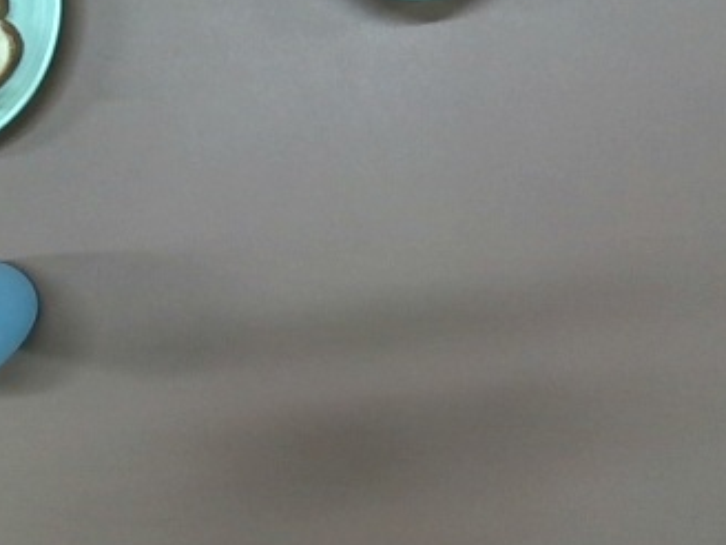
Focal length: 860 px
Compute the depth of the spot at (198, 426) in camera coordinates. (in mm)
571 mm
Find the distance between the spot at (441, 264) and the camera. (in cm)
54.9 cm
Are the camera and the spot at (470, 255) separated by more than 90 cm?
No
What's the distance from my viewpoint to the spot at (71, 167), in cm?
54.5 cm
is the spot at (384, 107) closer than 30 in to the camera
Yes
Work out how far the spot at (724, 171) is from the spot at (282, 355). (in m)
0.306 m
